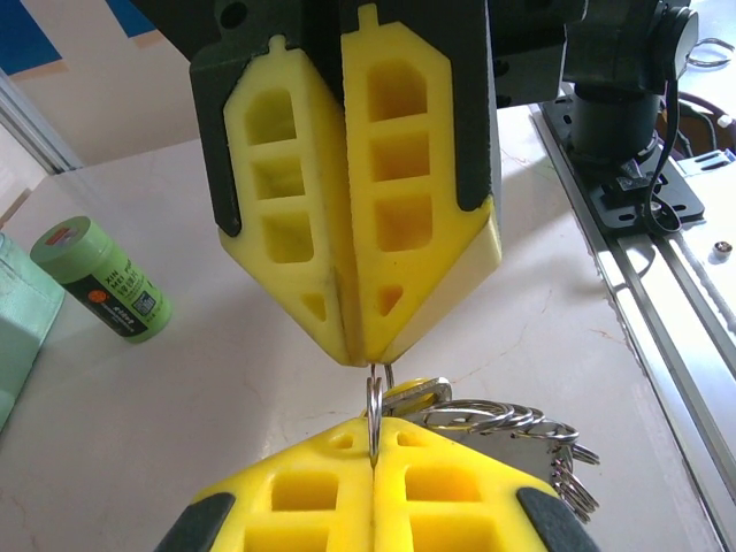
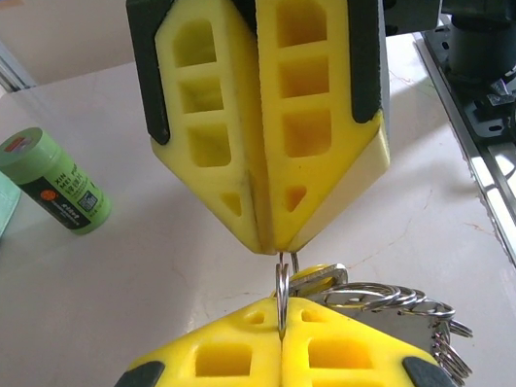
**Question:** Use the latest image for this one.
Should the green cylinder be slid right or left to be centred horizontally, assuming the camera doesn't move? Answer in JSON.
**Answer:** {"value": "right"}

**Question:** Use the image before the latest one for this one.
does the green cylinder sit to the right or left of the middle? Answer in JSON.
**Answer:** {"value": "left"}

